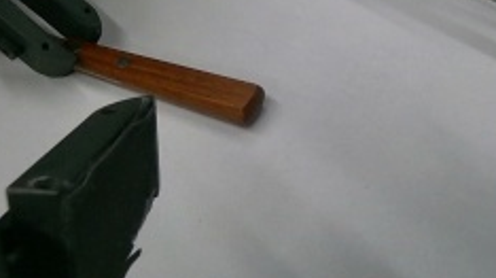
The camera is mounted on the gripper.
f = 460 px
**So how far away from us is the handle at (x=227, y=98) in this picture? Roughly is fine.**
That's 7 inches.

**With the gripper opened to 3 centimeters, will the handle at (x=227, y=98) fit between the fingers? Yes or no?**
yes

